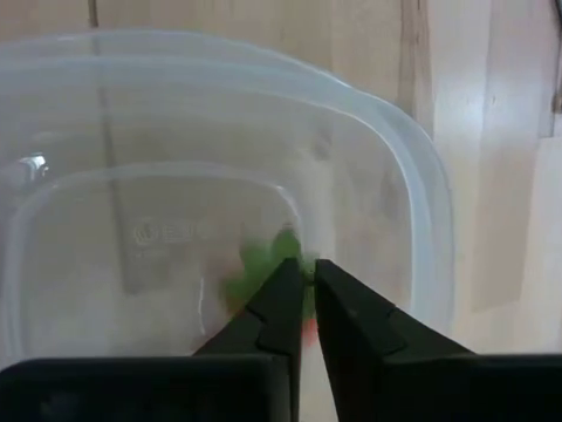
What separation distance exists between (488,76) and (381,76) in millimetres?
67

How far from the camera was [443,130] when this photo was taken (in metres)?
0.18

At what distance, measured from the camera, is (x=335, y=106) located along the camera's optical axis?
6.21 inches

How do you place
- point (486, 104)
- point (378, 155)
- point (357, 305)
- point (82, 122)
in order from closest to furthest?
point (357, 305) < point (82, 122) < point (378, 155) < point (486, 104)

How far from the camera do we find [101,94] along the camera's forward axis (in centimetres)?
12.3

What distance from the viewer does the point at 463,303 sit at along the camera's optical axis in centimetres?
21.5

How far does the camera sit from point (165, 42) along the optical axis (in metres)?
0.13

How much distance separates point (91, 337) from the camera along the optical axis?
5.37 inches

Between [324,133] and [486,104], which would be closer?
[324,133]

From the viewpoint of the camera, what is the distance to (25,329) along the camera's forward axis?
5.01 inches

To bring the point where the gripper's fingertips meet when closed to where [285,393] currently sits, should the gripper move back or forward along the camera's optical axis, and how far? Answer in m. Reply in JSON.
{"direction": "back", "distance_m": 0.054}

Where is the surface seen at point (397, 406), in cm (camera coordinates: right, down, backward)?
(1.6, 2.6, -5.1)

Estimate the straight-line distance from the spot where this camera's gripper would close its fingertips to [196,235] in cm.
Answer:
5.6

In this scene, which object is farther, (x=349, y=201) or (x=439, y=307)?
(x=439, y=307)

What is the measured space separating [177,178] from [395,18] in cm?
11.5

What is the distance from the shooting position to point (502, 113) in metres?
0.20

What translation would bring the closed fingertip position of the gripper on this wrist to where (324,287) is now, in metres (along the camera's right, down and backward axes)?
(0.000, 0.000, 0.021)

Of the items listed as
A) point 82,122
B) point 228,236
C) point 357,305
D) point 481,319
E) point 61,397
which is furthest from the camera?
point 481,319

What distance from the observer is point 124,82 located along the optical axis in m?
0.13

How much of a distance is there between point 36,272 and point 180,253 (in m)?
0.05

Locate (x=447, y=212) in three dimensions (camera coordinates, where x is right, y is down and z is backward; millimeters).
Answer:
(86, 1, -196)

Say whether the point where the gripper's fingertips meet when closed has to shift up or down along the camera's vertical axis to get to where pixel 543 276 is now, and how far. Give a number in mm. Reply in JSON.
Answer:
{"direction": "down", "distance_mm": 23}

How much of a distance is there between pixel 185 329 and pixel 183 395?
0.12 metres

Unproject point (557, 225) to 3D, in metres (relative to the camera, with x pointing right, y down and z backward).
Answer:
(0.173, 0.009, -0.237)

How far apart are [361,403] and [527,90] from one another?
20.5cm

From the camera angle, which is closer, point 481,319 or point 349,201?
point 349,201
